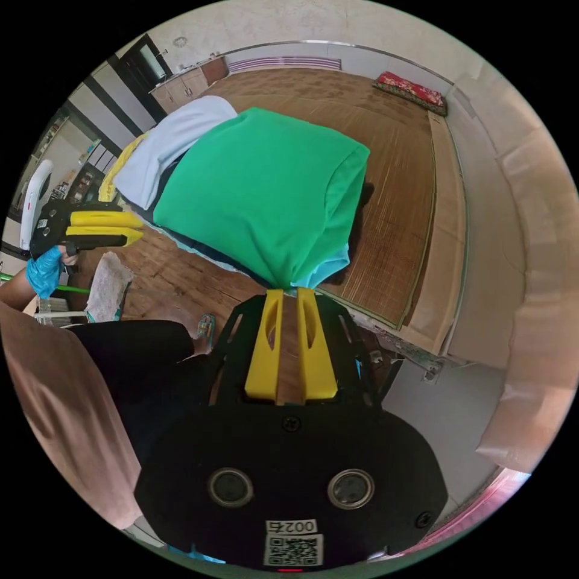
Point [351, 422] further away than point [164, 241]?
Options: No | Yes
No
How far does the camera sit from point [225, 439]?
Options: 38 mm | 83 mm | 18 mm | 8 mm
38 mm
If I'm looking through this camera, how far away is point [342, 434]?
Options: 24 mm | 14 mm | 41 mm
41 mm
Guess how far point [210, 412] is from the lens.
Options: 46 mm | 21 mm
46 mm
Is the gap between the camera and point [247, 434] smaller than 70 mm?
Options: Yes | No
Yes
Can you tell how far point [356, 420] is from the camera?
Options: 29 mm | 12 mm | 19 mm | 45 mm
45 mm
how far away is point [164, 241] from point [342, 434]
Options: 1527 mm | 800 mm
1527 mm
